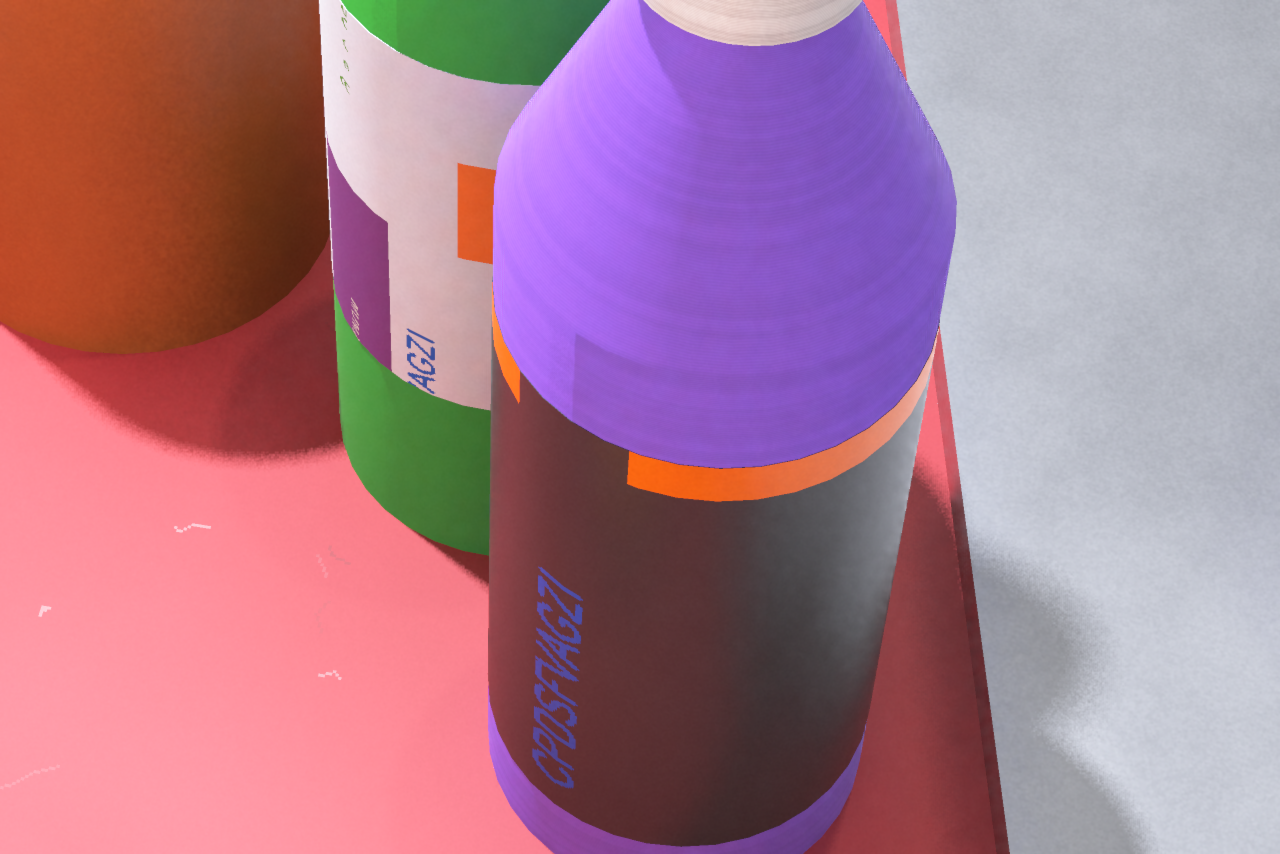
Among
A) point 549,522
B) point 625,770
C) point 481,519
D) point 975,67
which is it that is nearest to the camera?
point 549,522

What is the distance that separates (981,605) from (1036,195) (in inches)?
3.46

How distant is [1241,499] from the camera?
1.836ft

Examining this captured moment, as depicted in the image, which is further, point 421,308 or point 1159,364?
point 1159,364

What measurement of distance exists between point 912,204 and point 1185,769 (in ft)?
0.47

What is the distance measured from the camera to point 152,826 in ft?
1.73

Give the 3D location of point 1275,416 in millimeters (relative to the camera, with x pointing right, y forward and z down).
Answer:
(107, 570, -2)

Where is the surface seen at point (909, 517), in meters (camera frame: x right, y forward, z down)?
(0.045, 0.568, 0.015)

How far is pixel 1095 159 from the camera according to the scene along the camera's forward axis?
1.978 ft

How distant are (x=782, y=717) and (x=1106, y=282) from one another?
13.3 cm

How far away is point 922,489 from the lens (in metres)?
0.57

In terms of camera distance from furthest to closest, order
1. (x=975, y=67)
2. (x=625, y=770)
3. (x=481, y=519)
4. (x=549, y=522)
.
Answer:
1. (x=975, y=67)
2. (x=481, y=519)
3. (x=625, y=770)
4. (x=549, y=522)

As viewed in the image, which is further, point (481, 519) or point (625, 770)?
point (481, 519)

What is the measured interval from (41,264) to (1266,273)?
0.686 ft

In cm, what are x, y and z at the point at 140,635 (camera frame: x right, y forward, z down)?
(-8.0, 54.8, 3.4)

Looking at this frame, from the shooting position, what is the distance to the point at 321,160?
0.58 metres

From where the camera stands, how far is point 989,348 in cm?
57.6

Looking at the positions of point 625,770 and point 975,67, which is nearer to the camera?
point 625,770

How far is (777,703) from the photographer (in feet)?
1.59

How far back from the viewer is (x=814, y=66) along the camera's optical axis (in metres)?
0.40

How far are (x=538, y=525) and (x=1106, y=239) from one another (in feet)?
0.55

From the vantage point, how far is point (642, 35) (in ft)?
1.32

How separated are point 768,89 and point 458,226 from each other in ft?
0.34
